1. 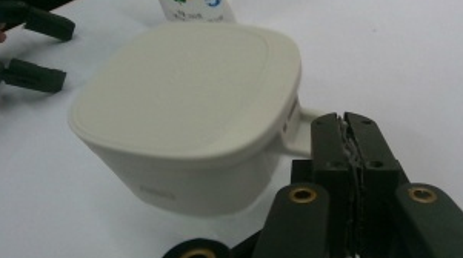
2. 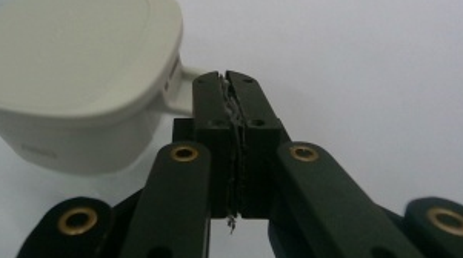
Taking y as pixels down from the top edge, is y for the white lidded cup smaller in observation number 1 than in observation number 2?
no
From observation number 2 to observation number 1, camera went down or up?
up
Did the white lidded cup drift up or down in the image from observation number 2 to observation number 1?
down
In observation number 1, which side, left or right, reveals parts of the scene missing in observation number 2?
left
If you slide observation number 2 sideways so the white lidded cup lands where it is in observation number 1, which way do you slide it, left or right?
right
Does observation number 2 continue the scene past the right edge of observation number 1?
yes
